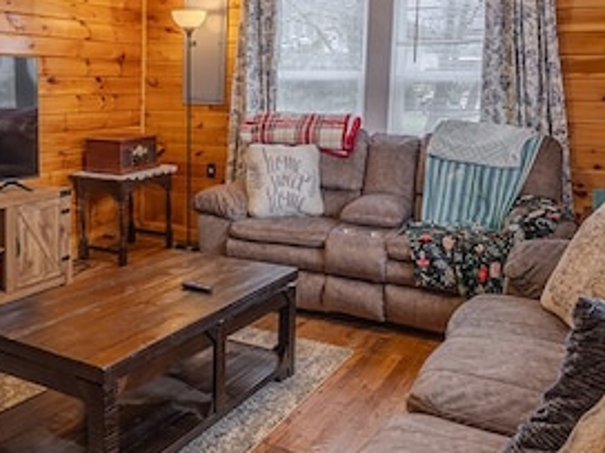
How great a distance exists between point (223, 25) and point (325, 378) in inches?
109

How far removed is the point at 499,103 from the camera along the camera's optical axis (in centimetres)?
389

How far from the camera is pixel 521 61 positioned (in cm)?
377

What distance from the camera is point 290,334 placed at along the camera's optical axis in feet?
9.24

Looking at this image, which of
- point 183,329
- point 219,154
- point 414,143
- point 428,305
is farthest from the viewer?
point 219,154

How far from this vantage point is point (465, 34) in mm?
4038

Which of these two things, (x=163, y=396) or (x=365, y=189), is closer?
(x=163, y=396)

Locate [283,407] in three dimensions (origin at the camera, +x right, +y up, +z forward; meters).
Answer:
(-0.08, -0.68, 2.63)

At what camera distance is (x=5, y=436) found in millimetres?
2087

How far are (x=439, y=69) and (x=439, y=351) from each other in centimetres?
252

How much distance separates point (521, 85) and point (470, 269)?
1.22 meters

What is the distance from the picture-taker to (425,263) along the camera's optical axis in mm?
3281

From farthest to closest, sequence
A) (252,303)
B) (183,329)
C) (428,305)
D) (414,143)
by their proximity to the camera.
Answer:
(414,143)
(428,305)
(252,303)
(183,329)

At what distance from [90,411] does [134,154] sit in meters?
2.88

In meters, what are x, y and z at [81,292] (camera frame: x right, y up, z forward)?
(-0.79, -0.23, 2.36)

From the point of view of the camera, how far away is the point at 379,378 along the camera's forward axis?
296 cm

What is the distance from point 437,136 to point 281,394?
182 centimetres

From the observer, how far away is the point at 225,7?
15.1 feet

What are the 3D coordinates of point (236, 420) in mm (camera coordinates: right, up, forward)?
(-249, -696, 2506)

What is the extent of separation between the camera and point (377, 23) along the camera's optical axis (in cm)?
422

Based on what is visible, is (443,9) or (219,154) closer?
(443,9)

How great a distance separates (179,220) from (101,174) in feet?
2.82

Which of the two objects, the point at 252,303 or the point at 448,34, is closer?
the point at 252,303
